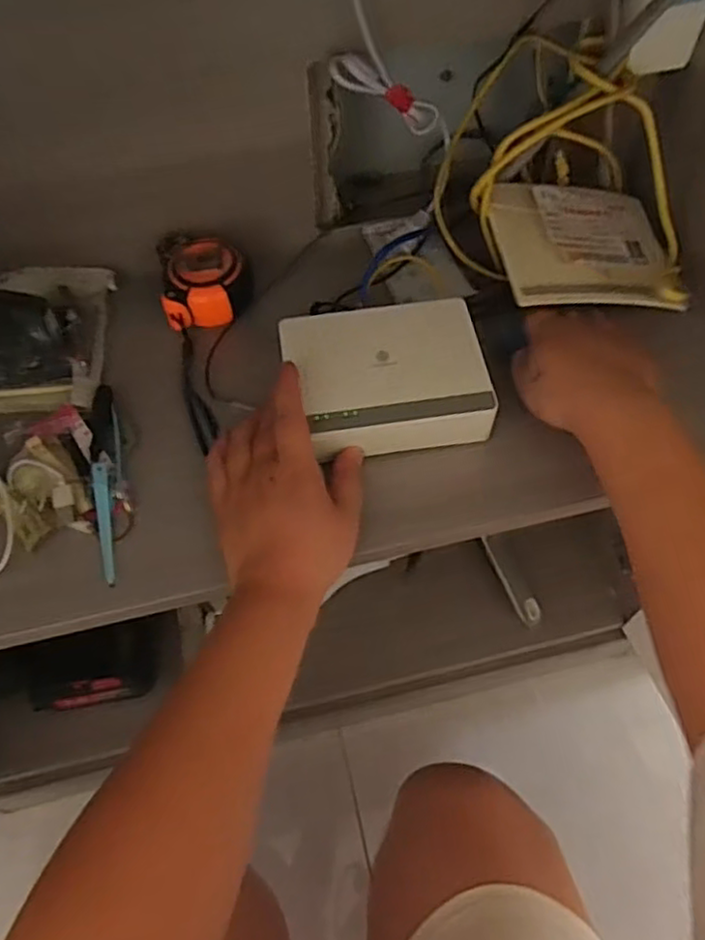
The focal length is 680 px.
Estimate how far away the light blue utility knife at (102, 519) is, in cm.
46.1
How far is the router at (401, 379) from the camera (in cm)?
49.0
